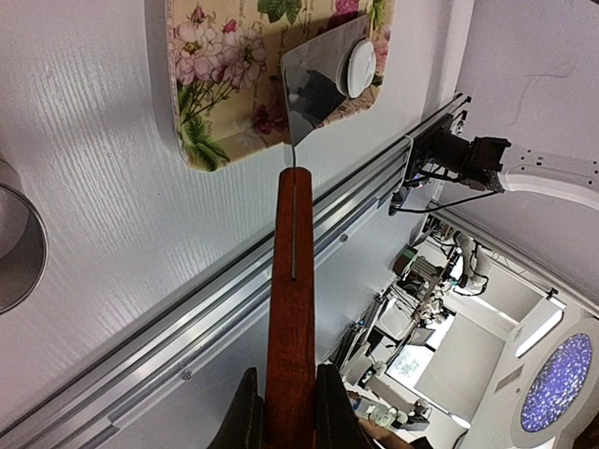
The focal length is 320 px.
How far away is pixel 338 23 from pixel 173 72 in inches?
5.43

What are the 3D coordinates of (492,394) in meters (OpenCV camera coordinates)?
(2.993, 2.610, 3.591)

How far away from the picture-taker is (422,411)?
790mm

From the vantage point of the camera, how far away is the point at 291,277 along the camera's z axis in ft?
0.343

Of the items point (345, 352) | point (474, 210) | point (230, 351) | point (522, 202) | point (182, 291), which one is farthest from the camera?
point (345, 352)

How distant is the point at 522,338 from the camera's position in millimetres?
3763

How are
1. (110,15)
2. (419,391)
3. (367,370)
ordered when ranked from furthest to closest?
1. (419,391)
2. (367,370)
3. (110,15)

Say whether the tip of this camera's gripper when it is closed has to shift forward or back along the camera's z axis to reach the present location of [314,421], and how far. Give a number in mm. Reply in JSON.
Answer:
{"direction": "back", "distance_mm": 30}

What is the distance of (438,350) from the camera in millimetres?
4588

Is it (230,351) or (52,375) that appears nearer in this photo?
(52,375)

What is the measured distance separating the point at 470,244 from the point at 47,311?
222.7cm

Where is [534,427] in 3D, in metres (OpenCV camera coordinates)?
(2.251, 1.934, 1.897)

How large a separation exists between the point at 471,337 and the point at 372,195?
5503 millimetres

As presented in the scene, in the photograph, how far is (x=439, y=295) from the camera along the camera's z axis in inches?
103.67

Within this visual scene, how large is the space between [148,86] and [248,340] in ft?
0.939

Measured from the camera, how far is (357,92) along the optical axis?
0.228 metres

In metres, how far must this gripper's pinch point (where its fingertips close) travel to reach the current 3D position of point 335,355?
0.836

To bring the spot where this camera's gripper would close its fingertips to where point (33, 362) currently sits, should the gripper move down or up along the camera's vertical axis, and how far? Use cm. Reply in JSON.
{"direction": "down", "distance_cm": 4.0}

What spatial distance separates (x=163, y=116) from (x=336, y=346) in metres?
0.757

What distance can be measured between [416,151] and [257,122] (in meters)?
0.334

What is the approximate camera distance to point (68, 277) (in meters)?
0.146

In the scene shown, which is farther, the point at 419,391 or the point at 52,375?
the point at 419,391

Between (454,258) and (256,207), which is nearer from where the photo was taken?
(256,207)

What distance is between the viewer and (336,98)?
0.223 metres

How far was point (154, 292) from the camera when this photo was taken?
0.681ft

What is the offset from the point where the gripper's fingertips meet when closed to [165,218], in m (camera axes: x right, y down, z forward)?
(-0.078, -0.052, 0.092)

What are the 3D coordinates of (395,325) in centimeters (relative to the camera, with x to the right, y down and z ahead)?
(110.6, 114.1, 314.3)
